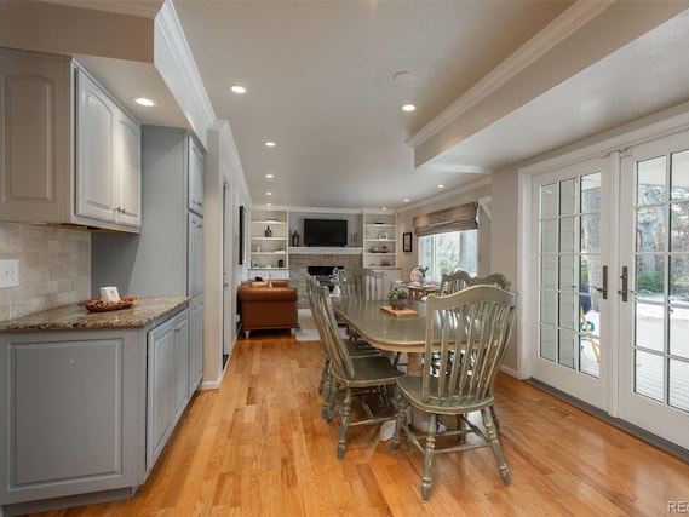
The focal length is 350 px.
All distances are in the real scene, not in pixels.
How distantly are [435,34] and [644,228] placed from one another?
1956mm

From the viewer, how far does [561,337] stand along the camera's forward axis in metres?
3.13

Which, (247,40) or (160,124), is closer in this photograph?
(247,40)

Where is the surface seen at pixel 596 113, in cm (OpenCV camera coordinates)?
(163, -94, 223)

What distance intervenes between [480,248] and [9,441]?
541cm

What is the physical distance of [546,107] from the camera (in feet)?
6.97

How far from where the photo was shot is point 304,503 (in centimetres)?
175

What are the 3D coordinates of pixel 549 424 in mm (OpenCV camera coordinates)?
(1497, 1211, 2529)

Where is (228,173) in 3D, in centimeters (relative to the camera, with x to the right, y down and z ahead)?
(-131, -96, 408)

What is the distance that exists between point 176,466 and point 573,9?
317 centimetres

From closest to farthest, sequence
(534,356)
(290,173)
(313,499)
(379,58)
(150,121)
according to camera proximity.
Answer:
(313,499), (379,58), (150,121), (534,356), (290,173)

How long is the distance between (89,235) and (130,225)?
0.36m

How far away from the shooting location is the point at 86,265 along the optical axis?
251 cm

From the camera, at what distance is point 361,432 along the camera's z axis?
2452 mm

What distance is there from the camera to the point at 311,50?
6.72 feet

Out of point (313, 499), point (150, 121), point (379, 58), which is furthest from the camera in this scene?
point (150, 121)

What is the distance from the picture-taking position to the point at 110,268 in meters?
2.59

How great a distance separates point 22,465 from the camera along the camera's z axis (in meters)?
1.66

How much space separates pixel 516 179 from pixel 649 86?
1667 millimetres

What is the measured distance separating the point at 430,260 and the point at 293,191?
330 cm

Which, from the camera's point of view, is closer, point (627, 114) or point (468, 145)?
point (627, 114)

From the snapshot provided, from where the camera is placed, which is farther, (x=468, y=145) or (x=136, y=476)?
(x=468, y=145)

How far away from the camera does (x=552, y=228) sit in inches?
128
